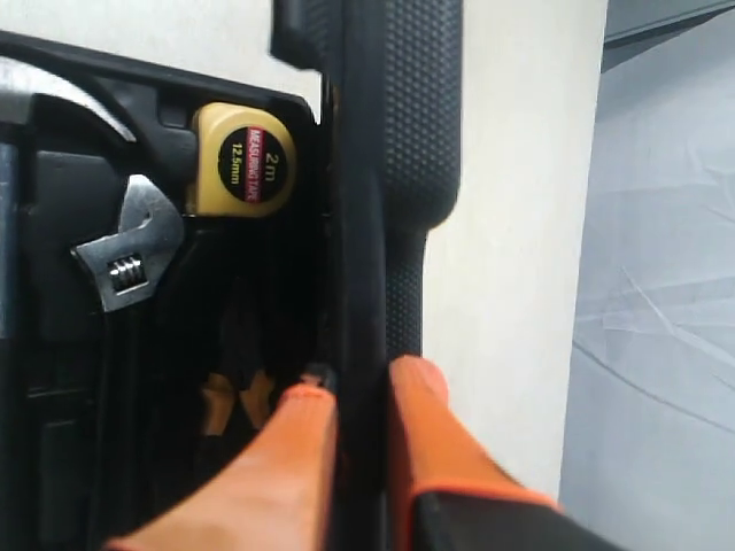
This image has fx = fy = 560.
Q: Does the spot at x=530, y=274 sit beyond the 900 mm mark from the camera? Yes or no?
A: No
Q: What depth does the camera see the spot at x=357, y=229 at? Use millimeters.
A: Roughly 108 mm
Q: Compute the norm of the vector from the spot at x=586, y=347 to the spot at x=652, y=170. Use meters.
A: Roughly 0.212 m
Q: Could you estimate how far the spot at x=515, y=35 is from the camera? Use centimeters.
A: Roughly 53.6 cm
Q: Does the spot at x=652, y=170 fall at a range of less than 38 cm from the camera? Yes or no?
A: No
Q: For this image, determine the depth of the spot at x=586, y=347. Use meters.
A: Roughly 0.645 m
